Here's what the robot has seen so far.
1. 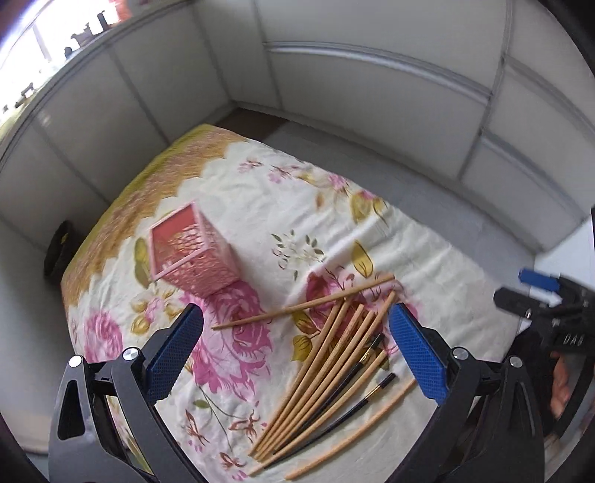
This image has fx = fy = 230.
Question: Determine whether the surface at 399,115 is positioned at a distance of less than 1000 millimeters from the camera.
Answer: Yes

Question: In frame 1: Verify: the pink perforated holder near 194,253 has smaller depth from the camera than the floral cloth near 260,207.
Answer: Yes

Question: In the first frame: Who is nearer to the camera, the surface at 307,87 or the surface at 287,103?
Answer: surface at 307,87

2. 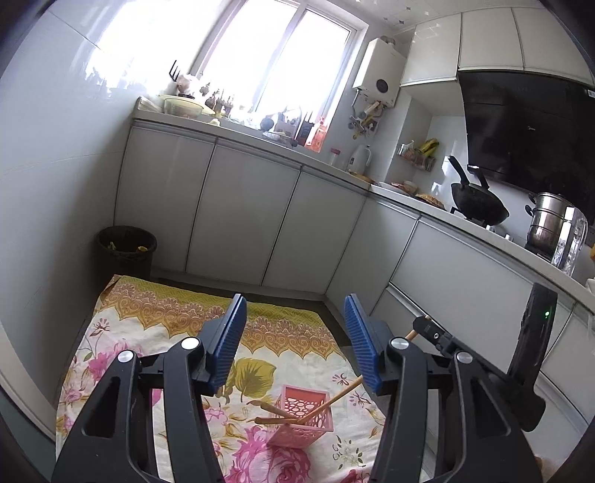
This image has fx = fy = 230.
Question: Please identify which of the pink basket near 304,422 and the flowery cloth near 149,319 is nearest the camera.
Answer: pink basket

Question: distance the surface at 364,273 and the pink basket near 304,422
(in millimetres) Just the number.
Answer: 908

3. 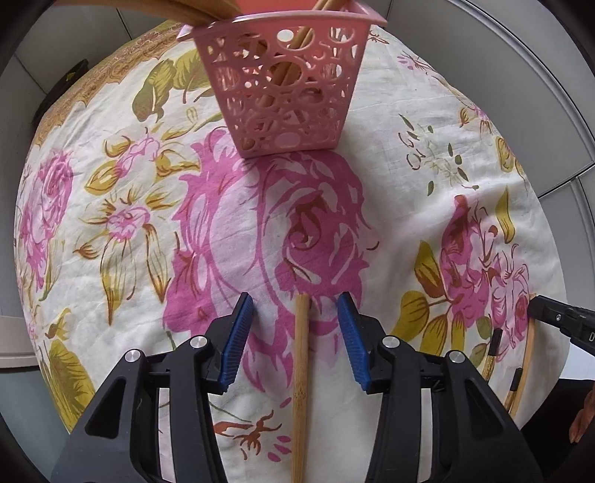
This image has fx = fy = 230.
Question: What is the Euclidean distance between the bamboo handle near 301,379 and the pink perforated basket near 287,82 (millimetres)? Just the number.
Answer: 153

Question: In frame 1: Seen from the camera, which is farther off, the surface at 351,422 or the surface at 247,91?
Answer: surface at 247,91

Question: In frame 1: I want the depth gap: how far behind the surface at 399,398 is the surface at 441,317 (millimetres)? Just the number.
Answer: 32

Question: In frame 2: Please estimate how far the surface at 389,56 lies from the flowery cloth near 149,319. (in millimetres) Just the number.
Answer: 2021

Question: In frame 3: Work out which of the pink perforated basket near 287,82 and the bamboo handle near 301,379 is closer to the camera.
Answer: pink perforated basket

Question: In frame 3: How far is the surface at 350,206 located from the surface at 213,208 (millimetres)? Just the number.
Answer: 86

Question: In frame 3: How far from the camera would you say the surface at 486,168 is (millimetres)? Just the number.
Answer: 146

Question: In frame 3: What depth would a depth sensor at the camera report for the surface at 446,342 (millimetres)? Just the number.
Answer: 117

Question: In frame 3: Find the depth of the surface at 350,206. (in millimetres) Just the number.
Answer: 138

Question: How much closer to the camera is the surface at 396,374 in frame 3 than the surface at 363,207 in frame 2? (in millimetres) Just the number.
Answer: 1125

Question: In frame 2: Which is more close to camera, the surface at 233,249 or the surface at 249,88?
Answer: surface at 233,249

